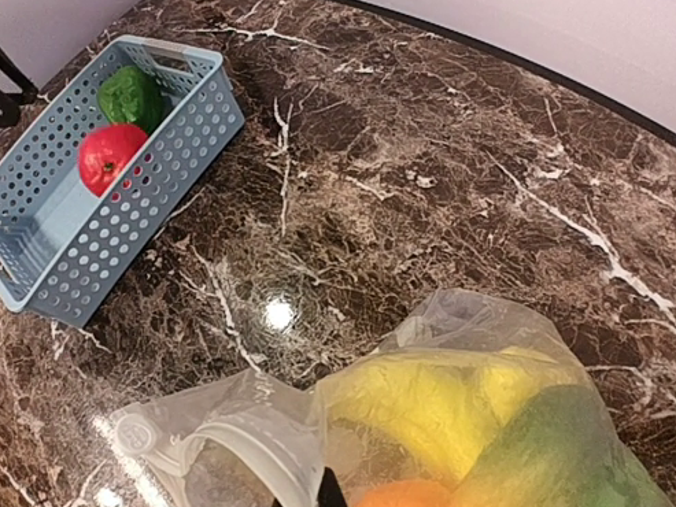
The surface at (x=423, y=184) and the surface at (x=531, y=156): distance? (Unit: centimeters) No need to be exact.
10
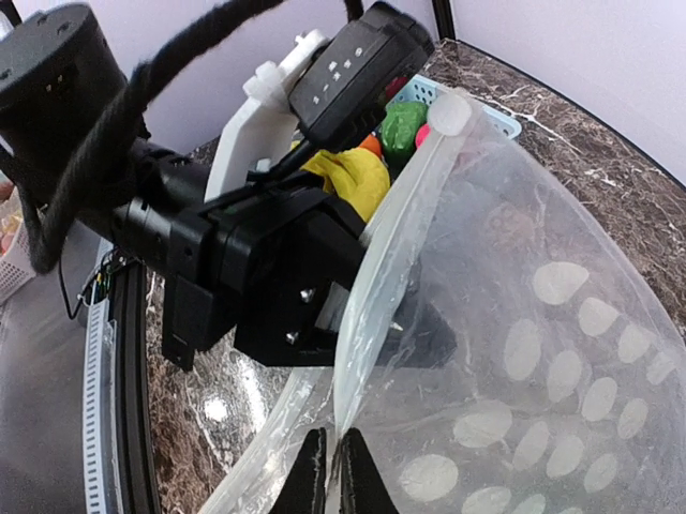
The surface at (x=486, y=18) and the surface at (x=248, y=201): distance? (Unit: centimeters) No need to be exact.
71
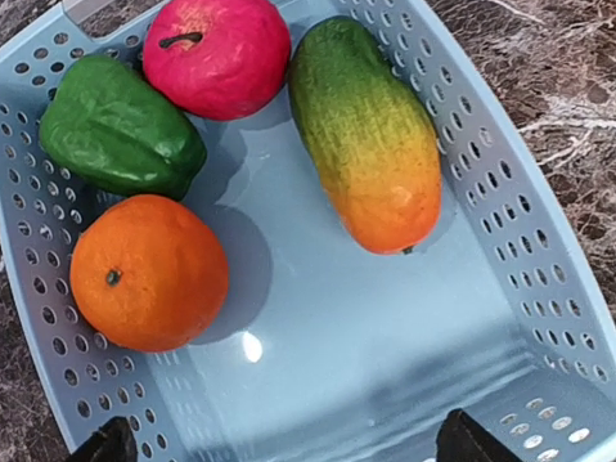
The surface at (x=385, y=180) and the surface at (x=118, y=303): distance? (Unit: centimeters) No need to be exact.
12
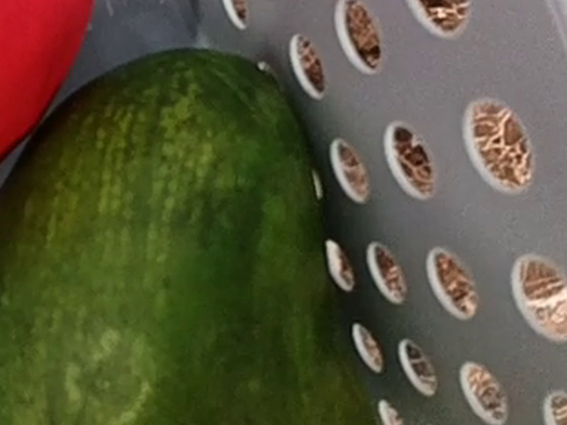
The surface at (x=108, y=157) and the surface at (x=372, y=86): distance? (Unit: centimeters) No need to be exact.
3
